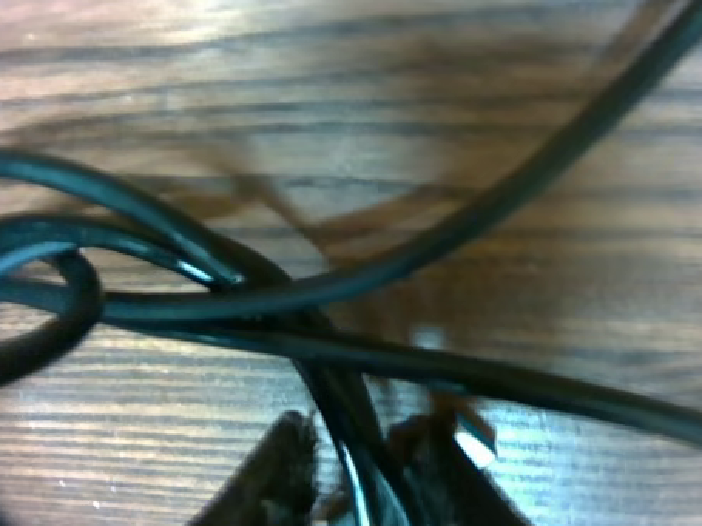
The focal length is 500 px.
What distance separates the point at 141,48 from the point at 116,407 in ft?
0.259

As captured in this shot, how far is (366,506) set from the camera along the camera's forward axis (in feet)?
0.326

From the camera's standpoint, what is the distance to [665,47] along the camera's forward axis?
68 mm

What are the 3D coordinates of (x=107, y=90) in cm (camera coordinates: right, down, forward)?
(-4.3, -3.0, 8.9)

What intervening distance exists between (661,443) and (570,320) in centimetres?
3.2

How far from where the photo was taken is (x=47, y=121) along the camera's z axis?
0.093m

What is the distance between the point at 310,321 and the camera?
0.092 metres

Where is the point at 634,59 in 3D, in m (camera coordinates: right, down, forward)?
(0.041, -0.030, 0.070)

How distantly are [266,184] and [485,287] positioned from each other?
43 mm

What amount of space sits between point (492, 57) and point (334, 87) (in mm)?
25

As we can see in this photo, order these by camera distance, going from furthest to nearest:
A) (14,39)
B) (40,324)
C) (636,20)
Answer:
(40,324), (14,39), (636,20)

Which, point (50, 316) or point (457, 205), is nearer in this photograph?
point (457, 205)

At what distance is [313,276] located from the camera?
0.092m

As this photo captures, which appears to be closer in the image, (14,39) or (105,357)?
(14,39)

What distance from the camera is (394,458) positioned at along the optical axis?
9.9 centimetres

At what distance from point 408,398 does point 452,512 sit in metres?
0.038

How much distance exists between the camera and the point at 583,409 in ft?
0.305

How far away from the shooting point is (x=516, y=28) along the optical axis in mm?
72

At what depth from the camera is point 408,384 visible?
9.6cm

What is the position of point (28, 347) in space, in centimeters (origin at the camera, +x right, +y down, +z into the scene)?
(-6.1, 1.6, 9.8)

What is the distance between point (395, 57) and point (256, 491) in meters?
0.065

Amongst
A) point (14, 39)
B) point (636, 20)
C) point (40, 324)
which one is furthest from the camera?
point (40, 324)
